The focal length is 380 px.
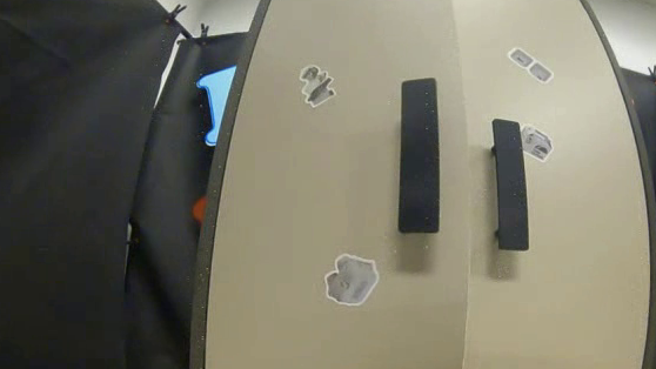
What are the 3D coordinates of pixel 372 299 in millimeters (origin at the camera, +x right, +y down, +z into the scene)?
(35, 105, 295)

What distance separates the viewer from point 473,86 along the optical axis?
0.39 meters

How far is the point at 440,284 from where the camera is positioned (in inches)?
10.82

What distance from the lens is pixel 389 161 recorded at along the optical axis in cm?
33.3

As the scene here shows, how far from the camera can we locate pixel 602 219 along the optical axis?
32.6 centimetres

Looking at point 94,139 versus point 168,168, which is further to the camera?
point 168,168

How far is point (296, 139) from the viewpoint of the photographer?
38.8cm

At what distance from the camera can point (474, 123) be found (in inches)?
14.45

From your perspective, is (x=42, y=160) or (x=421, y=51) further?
(x=42, y=160)

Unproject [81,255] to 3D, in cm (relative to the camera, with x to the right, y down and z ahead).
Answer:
(-60.1, 16.5, 76.9)

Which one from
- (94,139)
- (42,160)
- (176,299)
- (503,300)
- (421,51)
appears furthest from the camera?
(176,299)

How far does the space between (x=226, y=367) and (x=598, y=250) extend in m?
0.41

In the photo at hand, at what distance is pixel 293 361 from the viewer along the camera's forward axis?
0.999 feet

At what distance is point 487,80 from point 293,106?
0.22 meters

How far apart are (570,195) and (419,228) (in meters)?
0.19

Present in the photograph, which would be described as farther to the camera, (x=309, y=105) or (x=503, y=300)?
(x=309, y=105)

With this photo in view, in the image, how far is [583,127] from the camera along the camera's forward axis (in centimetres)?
36.5

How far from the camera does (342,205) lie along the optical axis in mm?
339

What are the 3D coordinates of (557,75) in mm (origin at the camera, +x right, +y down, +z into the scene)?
(275, -166, 391)

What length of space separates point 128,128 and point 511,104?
37.51 inches

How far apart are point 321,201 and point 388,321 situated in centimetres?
13.6

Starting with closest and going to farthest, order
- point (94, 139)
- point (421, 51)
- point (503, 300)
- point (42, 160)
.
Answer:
point (503, 300) → point (421, 51) → point (42, 160) → point (94, 139)

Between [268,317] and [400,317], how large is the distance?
0.13 metres
